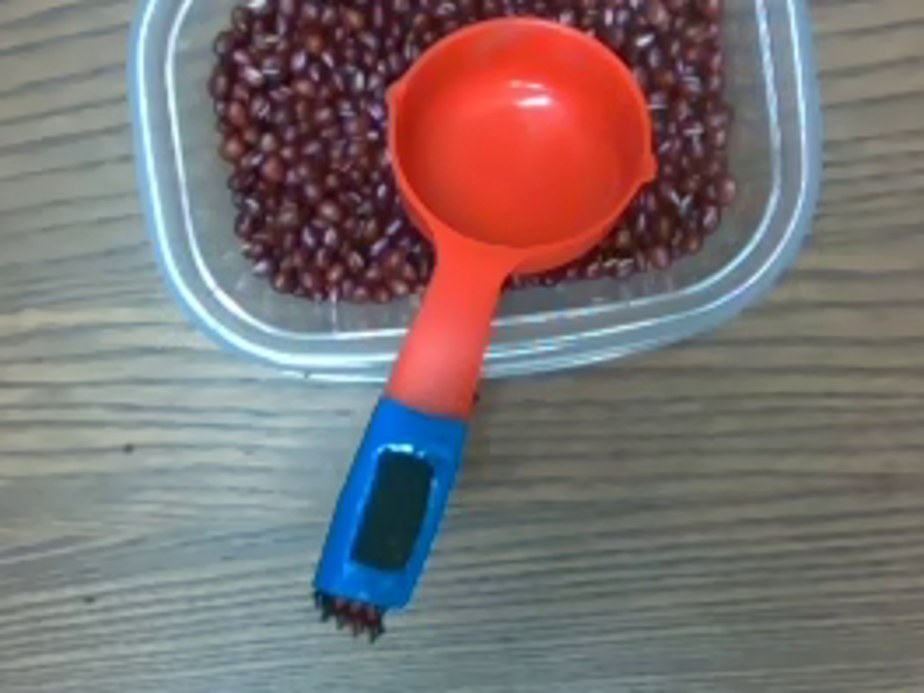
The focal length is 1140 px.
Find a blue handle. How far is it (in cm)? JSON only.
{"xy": [390, 512], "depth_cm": 25.6}
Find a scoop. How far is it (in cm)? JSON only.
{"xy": [523, 117], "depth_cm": 28.5}
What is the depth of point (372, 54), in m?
0.306
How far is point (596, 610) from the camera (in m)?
0.345
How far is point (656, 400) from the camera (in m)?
0.338
